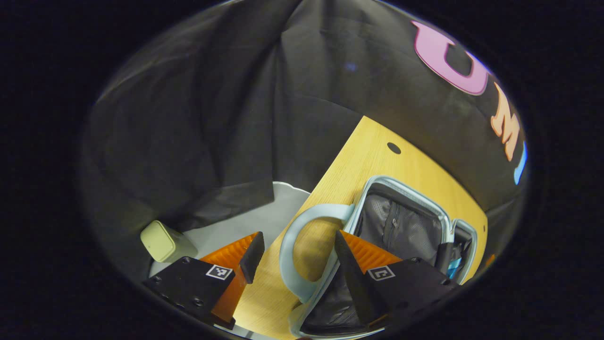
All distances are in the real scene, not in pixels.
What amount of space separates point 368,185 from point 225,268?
0.20 meters

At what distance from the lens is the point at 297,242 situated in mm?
172

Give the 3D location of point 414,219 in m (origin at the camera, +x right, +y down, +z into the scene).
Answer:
(0.203, 0.098, 0.207)

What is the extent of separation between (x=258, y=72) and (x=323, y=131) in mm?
382

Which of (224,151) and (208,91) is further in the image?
(224,151)

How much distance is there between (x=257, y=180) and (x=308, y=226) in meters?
0.60

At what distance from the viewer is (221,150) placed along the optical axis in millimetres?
507

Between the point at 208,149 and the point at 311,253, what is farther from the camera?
the point at 208,149

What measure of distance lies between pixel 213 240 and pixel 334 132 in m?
0.87

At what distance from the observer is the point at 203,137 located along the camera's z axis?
1.302 feet

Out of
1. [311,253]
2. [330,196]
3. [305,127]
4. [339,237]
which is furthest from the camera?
[305,127]

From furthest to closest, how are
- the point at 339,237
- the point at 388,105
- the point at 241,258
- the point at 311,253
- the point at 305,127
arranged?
the point at 305,127, the point at 388,105, the point at 311,253, the point at 339,237, the point at 241,258

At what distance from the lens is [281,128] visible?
0.66 m

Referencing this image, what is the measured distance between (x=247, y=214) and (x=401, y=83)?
0.99 meters

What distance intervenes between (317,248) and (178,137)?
1.501 ft

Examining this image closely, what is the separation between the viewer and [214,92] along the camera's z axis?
31.5 centimetres

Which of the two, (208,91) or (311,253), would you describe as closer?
(311,253)

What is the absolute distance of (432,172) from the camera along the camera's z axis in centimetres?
39.4

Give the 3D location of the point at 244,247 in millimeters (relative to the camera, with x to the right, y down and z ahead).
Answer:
(-45, 66, 98)

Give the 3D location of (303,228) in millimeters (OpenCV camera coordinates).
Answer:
(2, 83, 186)

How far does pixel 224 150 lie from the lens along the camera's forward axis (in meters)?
0.52

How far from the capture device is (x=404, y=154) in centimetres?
40.8

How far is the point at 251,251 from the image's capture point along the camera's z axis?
96 millimetres
